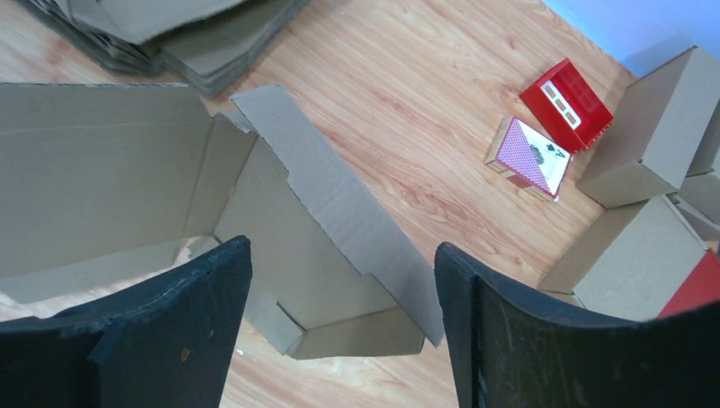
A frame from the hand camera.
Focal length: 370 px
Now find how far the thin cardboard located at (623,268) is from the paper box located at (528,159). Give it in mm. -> 154 millimeters
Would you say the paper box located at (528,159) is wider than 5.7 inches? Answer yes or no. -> no
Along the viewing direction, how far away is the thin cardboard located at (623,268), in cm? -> 39 centimeters
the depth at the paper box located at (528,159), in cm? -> 42 centimeters
